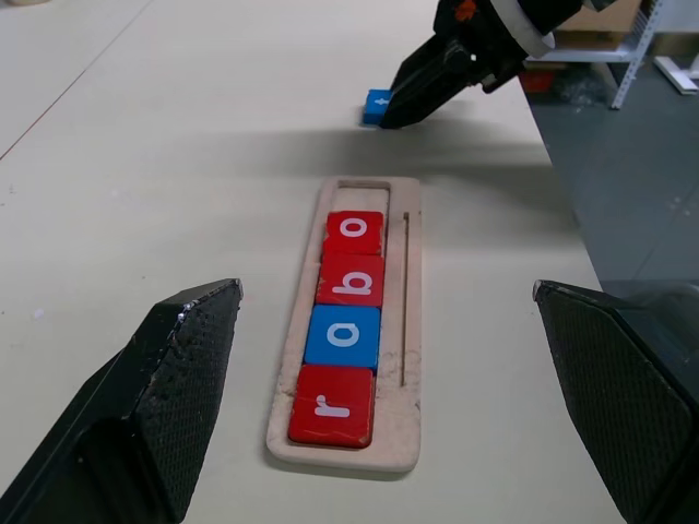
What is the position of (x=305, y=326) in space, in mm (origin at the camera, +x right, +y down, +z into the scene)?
(-20, 28, 198)

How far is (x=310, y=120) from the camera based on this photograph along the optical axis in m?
0.321

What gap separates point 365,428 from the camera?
0.536 ft

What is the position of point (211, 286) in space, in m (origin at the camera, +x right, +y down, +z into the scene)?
(-0.028, 0.004, 0.089)

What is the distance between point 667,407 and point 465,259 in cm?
17.2

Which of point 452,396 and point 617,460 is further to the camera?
point 452,396

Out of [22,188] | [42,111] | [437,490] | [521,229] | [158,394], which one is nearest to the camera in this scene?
[158,394]

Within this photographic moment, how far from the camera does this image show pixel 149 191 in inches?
10.70

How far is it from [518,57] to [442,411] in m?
0.205

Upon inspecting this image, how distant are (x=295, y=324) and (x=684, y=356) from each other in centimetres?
15.6

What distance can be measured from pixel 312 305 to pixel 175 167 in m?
0.154

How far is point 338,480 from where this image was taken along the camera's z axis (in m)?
0.159

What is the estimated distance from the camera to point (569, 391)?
0.086 metres

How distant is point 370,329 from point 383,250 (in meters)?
0.054

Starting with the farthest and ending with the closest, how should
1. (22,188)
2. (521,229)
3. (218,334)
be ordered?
(22,188), (521,229), (218,334)

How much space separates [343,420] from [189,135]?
0.242 meters

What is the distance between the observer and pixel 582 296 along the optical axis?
0.278 ft

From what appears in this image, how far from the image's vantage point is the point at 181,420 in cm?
7.0

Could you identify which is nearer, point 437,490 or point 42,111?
point 437,490

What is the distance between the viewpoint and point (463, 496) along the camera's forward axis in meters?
0.154

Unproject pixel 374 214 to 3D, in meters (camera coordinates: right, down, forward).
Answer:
(0.014, -0.028, 0.238)

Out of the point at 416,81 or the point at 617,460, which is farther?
the point at 416,81

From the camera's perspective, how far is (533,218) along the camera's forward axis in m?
0.249
